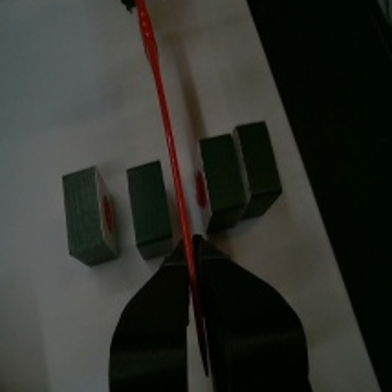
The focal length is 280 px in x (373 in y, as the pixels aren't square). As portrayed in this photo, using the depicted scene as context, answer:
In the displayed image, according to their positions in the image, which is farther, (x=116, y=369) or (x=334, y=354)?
(x=334, y=354)

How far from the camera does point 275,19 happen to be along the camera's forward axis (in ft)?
0.715

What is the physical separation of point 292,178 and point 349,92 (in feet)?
0.212

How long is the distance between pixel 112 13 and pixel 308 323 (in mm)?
213

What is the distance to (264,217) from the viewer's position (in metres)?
0.184

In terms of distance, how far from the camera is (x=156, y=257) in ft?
0.566

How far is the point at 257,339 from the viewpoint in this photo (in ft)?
0.235

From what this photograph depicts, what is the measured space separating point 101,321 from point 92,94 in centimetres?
11.7

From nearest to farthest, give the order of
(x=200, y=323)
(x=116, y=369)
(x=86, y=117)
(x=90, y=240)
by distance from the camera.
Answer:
(x=116, y=369) → (x=200, y=323) → (x=90, y=240) → (x=86, y=117)

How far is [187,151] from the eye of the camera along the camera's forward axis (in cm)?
19.5

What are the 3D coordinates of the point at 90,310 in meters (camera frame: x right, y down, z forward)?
(-0.063, 0.052, 0.165)

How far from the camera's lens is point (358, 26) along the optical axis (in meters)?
0.216

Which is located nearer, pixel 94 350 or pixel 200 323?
pixel 200 323

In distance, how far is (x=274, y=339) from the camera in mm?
72

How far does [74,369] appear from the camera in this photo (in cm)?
15.7

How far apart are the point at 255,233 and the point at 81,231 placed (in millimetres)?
104

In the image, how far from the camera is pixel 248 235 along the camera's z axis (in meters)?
0.180

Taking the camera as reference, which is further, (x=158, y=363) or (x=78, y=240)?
(x=78, y=240)

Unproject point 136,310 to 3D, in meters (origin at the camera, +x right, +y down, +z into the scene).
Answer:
(-0.017, 0.025, 0.081)

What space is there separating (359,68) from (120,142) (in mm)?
174

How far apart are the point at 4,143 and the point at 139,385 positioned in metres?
0.181

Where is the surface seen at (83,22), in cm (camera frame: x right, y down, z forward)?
(-8.6, -9.9, 21.4)

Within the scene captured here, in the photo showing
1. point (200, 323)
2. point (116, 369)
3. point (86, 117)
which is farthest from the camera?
point (86, 117)
